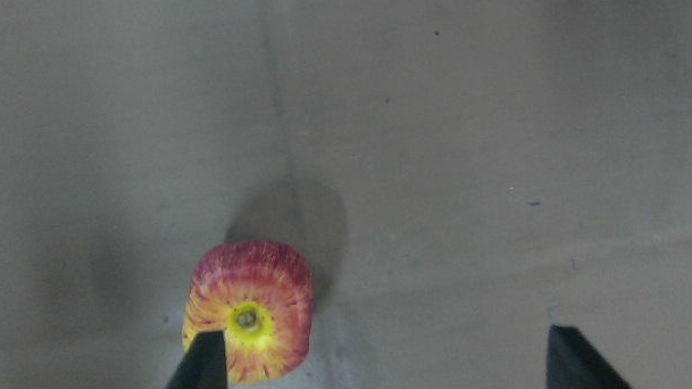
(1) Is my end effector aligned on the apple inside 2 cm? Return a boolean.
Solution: false
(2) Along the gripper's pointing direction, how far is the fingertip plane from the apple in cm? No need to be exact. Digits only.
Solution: 8
